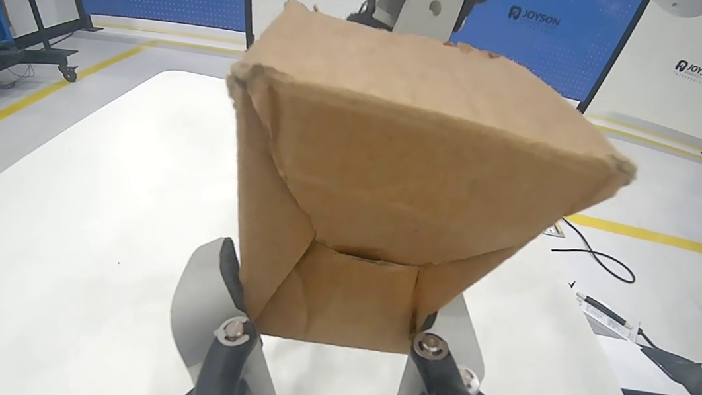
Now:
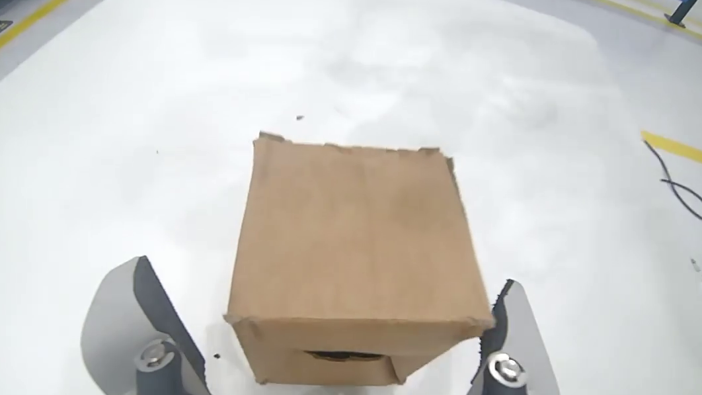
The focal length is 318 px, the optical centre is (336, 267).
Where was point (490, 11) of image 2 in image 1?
hidden
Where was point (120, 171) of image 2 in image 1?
[83, 279]
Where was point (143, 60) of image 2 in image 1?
[112, 177]
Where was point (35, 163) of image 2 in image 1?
[0, 272]
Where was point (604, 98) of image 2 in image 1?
hidden
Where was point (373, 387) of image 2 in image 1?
out of view
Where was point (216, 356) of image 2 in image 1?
out of view
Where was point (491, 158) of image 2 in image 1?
hidden
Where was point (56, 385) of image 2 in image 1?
out of view
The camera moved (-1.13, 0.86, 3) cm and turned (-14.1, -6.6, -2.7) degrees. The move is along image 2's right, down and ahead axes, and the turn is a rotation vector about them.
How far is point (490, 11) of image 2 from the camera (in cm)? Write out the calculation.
Same point in image 1: hidden, so can't triangulate
Estimated depth ≈ 40.0 cm
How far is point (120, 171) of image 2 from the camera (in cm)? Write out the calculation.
Same point in image 1: (83, 279)
Lens distortion: too large to triangulate
Estimated depth ≈ 21.2 cm
